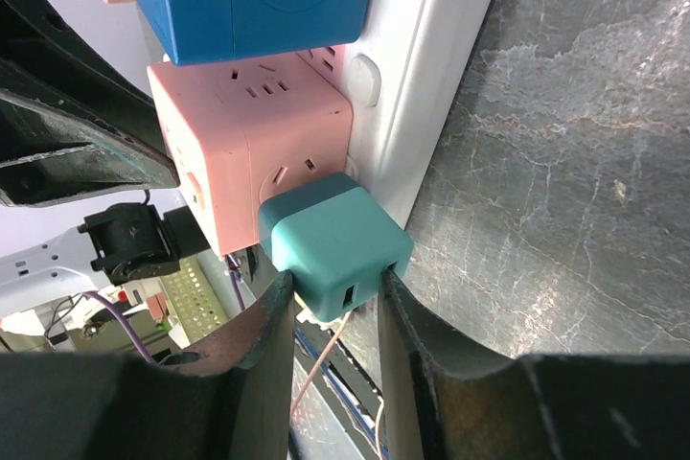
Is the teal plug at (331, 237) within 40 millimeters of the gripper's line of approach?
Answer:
Yes
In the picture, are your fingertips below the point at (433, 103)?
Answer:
Yes
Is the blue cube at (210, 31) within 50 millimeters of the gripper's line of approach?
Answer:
No
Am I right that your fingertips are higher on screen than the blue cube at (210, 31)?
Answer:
No
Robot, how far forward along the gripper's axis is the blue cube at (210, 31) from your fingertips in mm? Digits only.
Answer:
25
